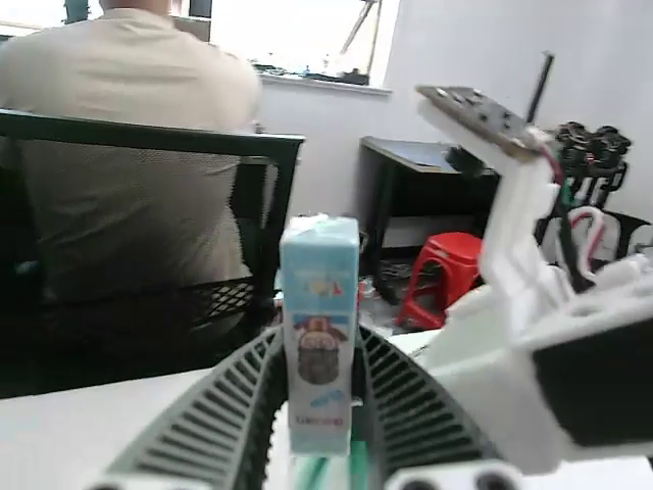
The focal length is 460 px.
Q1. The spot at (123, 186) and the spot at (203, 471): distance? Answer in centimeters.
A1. 64.9 cm

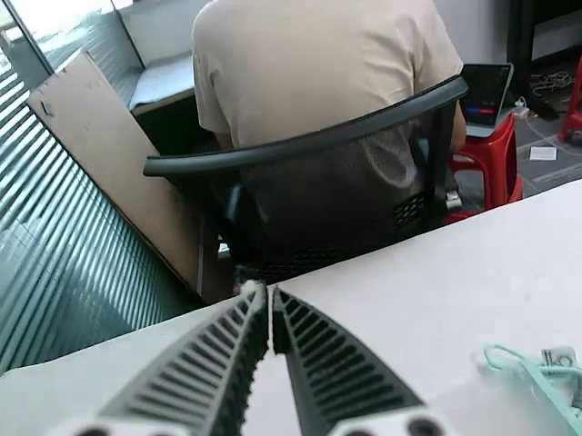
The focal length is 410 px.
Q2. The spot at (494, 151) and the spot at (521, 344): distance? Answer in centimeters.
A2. 99.6 cm

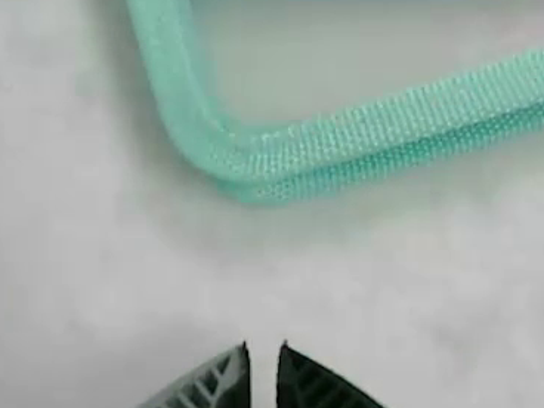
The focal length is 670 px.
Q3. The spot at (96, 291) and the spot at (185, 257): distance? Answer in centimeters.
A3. 2.6 cm

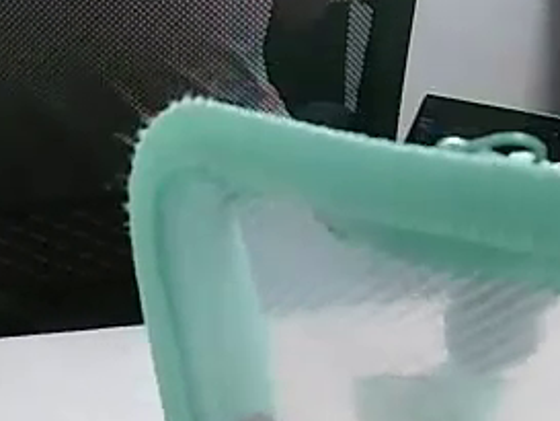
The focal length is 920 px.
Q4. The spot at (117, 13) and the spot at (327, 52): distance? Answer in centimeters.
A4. 15.8 cm

